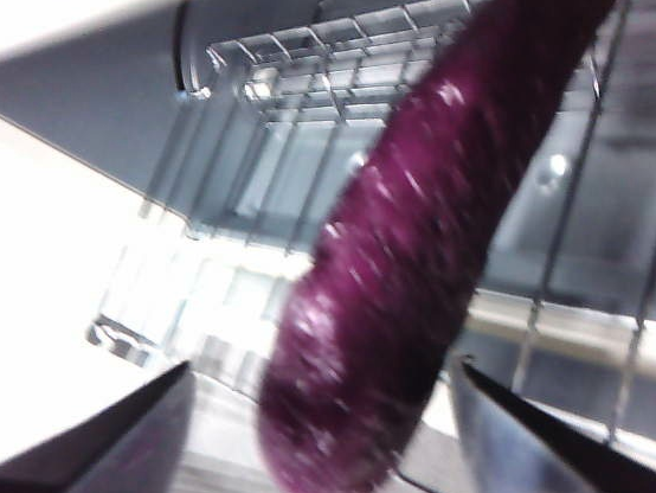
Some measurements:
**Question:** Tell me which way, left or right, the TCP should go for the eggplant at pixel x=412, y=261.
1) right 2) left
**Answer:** 1

